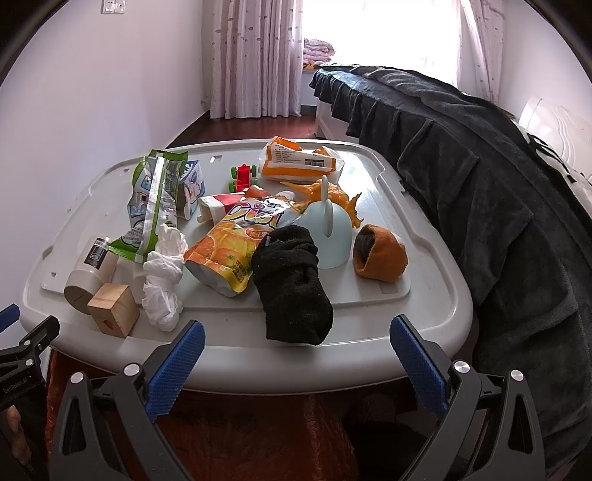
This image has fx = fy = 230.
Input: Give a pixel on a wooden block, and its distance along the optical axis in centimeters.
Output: (112, 310), 13.6 cm
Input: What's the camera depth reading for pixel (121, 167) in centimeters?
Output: 41.2
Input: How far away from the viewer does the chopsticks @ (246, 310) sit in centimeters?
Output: Not visible
